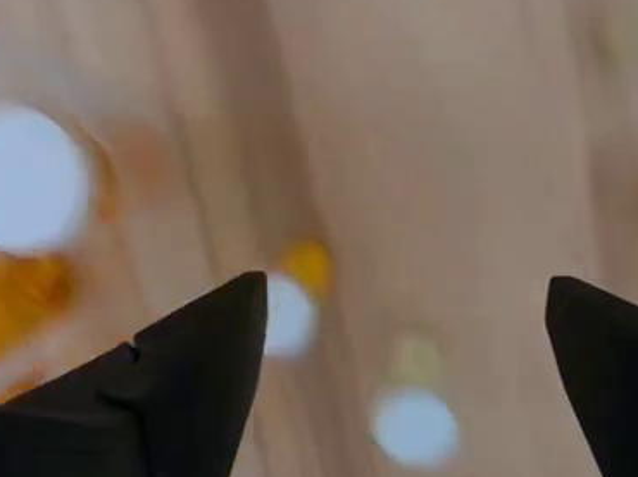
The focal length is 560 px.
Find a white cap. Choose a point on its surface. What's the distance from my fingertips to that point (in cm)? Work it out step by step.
Where the fingertips would meet: at (419, 307), depth ~ 11.0 cm
White cap: at (16, 166), depth ~ 16.1 cm
Forward = object depth - fingertip depth = 16.1 - 11.0 = 5.1 cm
Right of the fingertips ~ -11.2 cm
Down from the fingertips ~ -3.2 cm
Total distance = sqrt(forward**2 + right**2 + down**2) = sqrt(5.1**2 + (-11.2)**2 + (-3.2)**2) = 12.7 cm
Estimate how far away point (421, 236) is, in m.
0.229
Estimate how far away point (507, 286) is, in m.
0.229
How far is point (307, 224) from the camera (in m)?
0.231
